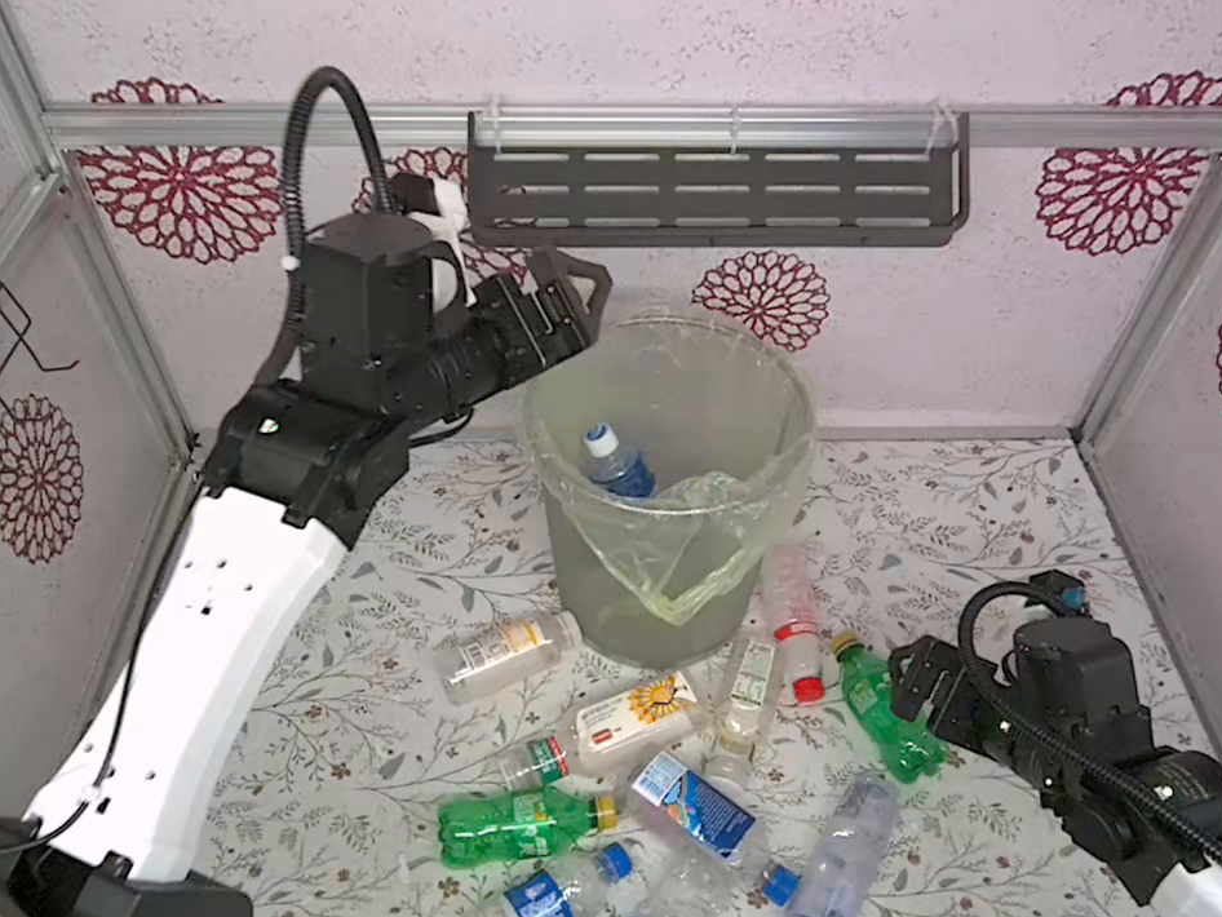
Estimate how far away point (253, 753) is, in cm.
95.6
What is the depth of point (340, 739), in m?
0.965
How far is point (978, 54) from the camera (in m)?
0.916
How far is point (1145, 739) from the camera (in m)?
0.588
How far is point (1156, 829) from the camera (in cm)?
52.0
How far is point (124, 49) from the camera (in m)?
0.901
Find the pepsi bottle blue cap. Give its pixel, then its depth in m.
(536, 911), 0.805 m
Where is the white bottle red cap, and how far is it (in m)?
(791, 568), 1.039 m
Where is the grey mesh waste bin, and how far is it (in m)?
(592, 611), 1.001 m
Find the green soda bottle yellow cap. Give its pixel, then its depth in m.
(539, 820), 0.853 m
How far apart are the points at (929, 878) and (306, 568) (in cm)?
67.3
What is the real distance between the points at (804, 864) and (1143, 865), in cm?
38.6
